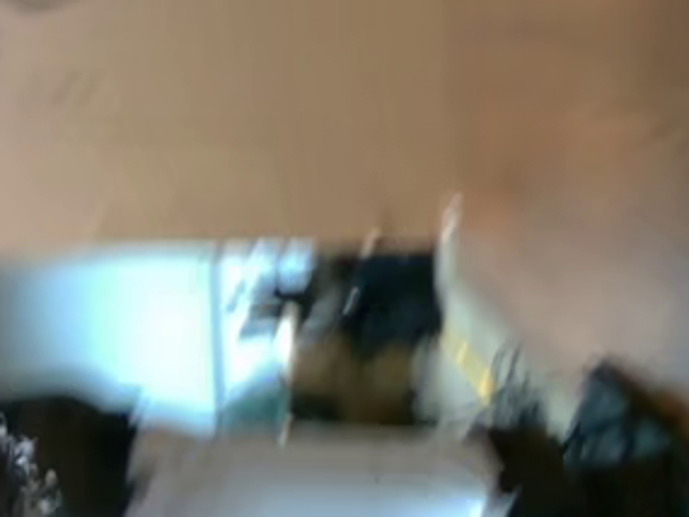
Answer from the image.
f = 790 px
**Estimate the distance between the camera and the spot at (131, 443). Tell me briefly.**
404 mm.

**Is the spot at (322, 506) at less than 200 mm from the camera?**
no

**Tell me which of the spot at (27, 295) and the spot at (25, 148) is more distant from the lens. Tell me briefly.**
The spot at (27, 295), it's more distant.

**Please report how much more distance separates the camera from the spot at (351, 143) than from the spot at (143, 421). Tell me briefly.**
Something like 539 mm.

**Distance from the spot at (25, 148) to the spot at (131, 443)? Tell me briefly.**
I get 590 mm.

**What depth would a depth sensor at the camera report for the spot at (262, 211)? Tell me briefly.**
I'd say 964 mm.

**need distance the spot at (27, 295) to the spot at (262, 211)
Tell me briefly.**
Somewhere around 2843 mm.

